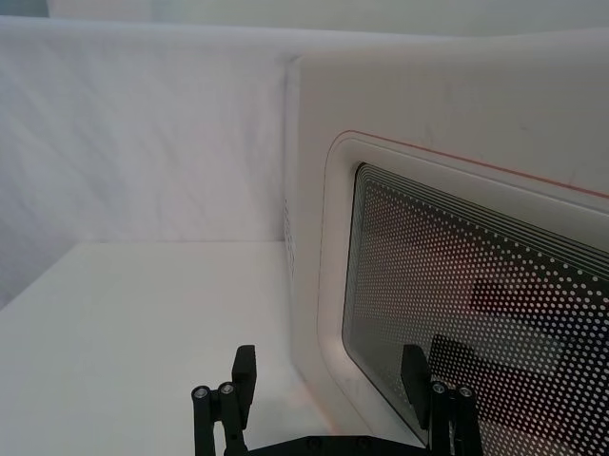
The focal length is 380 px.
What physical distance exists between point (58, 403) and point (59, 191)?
33.9 cm

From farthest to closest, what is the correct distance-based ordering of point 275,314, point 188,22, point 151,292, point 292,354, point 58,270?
point 188,22, point 58,270, point 151,292, point 275,314, point 292,354

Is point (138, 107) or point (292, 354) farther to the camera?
point (138, 107)

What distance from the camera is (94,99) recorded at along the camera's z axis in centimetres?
47.6

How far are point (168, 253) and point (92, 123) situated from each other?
0.20m

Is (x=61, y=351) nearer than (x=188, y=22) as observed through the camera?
Yes

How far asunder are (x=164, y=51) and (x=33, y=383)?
1.255ft

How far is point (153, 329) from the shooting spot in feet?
1.20

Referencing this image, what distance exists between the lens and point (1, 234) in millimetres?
530

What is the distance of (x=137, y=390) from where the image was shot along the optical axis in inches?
11.50

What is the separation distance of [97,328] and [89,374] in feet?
0.22

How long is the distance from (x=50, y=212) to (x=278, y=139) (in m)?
0.34

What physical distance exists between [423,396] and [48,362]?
31.9 centimetres

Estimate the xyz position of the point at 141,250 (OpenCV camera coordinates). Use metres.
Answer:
(-0.236, 0.031, 0.535)

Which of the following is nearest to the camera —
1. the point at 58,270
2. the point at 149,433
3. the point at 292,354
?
the point at 149,433

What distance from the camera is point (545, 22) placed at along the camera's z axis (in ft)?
2.06

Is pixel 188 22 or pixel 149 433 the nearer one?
pixel 149 433

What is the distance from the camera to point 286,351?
341 mm

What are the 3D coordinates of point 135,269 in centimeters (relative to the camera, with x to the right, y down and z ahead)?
(-21.9, 5.2, 48.0)

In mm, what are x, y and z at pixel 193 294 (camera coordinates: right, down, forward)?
(-130, 75, 430)

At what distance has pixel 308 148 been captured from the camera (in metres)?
0.23

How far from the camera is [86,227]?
543 mm

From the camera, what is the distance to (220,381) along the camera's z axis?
11.93 inches
